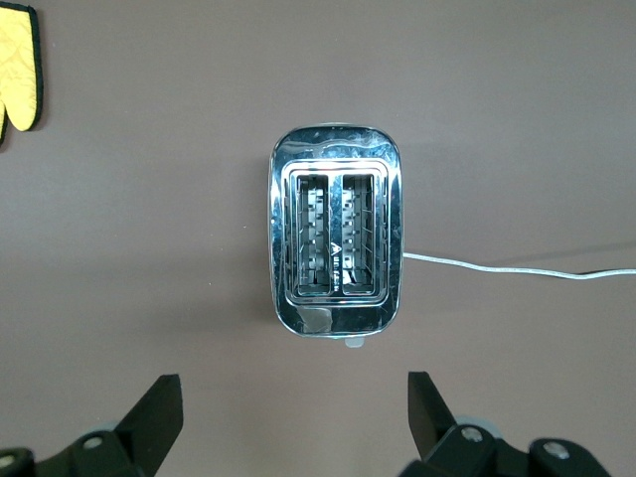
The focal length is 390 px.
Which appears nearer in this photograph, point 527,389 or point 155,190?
point 155,190

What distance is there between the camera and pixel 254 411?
0.65m

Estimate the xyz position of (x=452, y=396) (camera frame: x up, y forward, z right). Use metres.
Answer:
(-0.265, 0.650, 0.225)

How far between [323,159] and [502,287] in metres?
0.40

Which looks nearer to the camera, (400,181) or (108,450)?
(108,450)

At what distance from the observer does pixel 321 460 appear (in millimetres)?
661

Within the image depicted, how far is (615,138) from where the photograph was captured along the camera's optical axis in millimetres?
604

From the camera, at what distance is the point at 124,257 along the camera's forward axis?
61.9 cm

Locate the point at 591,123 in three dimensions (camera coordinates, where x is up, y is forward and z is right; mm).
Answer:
(184, 602, 429)

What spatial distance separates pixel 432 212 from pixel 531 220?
6.35 inches

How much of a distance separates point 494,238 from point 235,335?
45.2cm

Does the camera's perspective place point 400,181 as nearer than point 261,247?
Yes

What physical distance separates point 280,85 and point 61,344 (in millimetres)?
554

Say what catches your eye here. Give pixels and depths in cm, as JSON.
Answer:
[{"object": "toaster", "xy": [335, 244], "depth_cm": 44.2}]

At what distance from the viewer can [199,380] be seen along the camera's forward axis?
0.64 metres

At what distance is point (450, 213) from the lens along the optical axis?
0.62m

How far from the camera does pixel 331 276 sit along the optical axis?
44.7cm

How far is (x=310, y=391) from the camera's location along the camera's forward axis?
647mm
